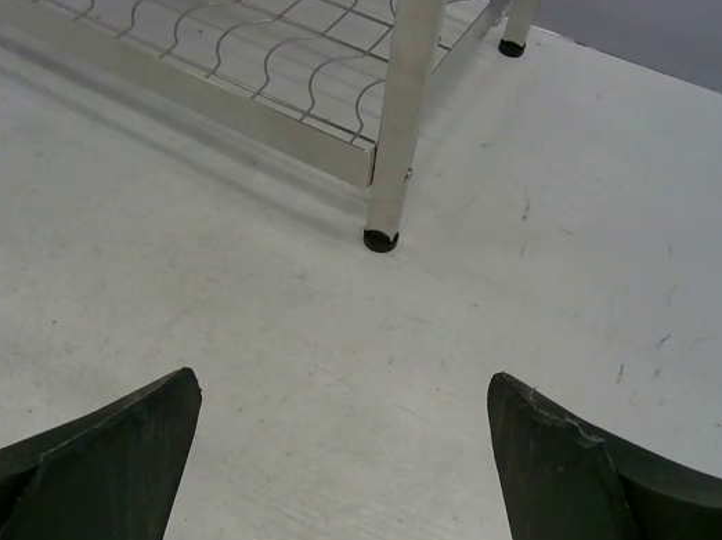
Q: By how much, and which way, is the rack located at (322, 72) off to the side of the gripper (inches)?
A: 1.2 to the left
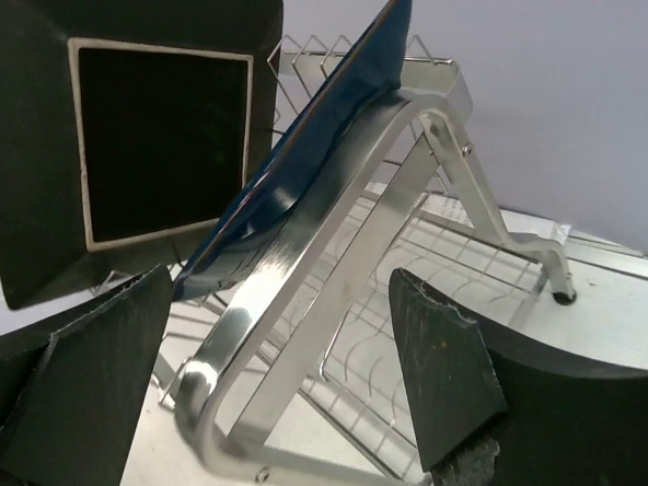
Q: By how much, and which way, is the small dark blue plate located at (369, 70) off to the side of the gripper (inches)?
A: 1.5 to the right
